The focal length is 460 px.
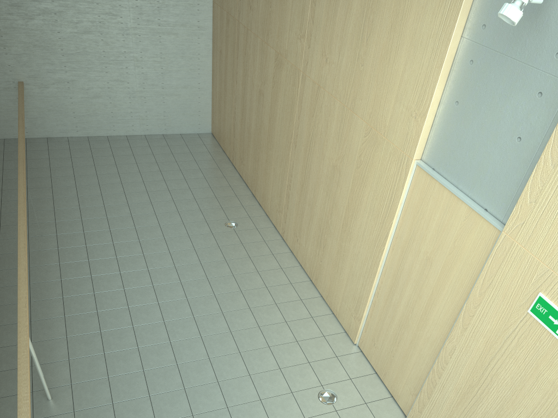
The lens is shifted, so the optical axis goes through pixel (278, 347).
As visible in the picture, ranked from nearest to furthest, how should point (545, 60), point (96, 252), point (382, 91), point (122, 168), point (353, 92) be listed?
point (545, 60)
point (382, 91)
point (353, 92)
point (96, 252)
point (122, 168)

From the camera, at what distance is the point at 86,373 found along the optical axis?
4.35 metres

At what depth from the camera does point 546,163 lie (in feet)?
8.47

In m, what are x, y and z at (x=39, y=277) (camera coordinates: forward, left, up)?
(5.25, 2.71, 0.79)

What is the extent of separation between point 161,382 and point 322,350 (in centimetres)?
169

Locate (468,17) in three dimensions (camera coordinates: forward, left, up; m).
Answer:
(2.98, -1.22, 2.13)

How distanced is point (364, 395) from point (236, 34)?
18.3 feet

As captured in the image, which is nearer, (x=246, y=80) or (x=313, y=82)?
(x=313, y=82)

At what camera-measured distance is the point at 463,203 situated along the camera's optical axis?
3.25 meters

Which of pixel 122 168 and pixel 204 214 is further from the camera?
pixel 122 168

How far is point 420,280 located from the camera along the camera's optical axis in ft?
12.6

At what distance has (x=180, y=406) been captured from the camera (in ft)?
13.8

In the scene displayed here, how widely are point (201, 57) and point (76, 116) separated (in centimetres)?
234

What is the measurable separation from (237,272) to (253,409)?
6.94 ft

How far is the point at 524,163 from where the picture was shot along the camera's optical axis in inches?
110

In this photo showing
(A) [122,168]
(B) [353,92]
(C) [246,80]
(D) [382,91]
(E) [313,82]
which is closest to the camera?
(D) [382,91]

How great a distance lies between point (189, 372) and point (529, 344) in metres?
2.93

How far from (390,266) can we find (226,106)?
16.8 feet

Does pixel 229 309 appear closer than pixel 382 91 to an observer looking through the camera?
No

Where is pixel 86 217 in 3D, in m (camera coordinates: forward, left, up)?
(6.24, 2.59, 1.75)

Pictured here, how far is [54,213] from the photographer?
6219 mm

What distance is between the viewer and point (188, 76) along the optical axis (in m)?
7.97

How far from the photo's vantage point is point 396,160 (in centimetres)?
380
